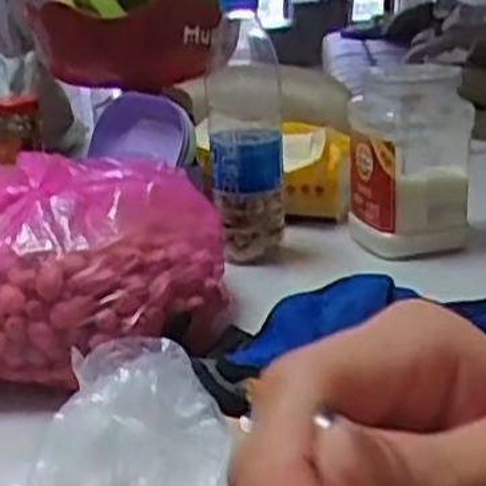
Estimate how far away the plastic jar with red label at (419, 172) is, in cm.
71.0
